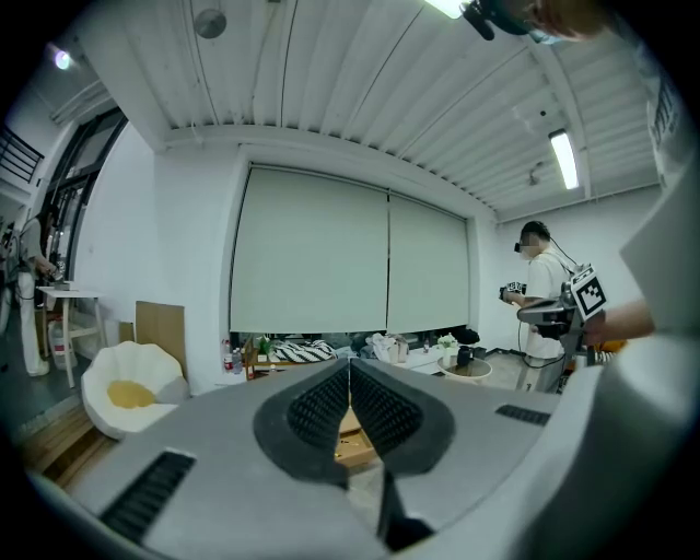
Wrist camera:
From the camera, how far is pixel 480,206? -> It's about 2.540 metres away.
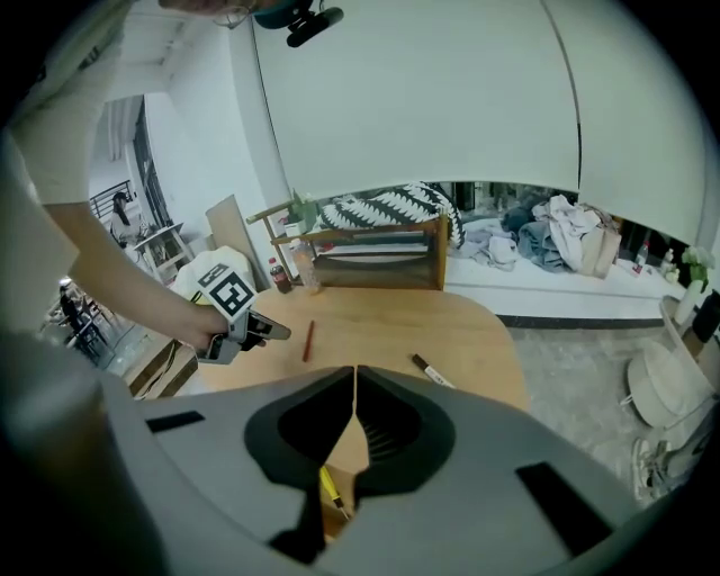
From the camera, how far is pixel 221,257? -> It's about 1.269 metres away.
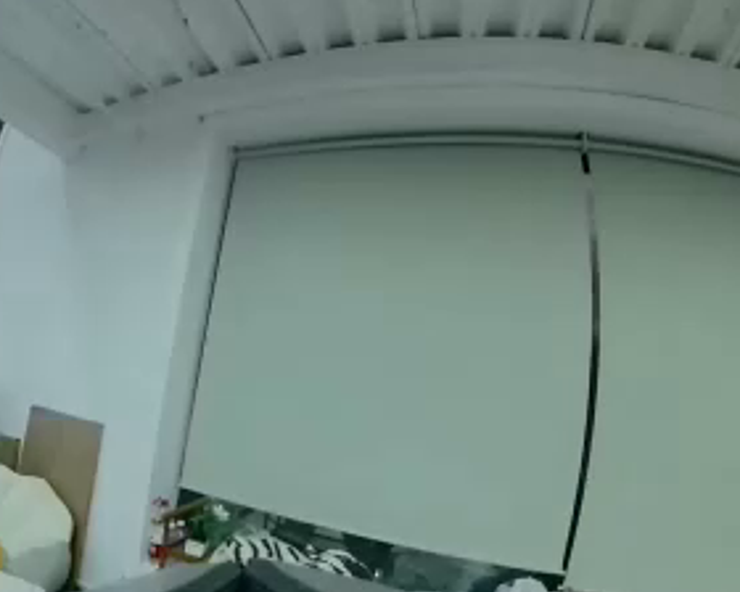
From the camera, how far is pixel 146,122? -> It's about 2.006 metres away.
